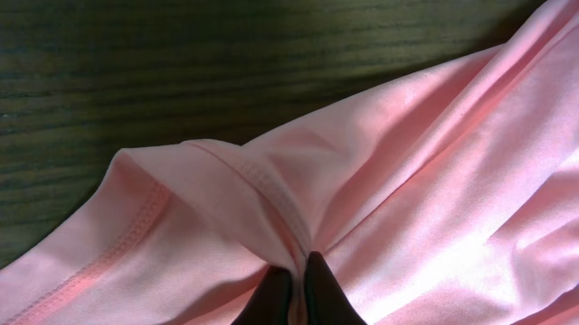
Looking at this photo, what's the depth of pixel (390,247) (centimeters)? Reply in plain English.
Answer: Pixel (390,247) sits about 12.1 centimeters away.
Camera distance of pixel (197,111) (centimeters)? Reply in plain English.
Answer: Estimated at 10.6 centimeters.
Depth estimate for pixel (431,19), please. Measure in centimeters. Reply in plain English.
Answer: About 12.5 centimeters.
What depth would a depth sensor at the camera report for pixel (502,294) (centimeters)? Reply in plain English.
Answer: 14.0 centimeters.
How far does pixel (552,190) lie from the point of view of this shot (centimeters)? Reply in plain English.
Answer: Estimated at 14.1 centimeters.
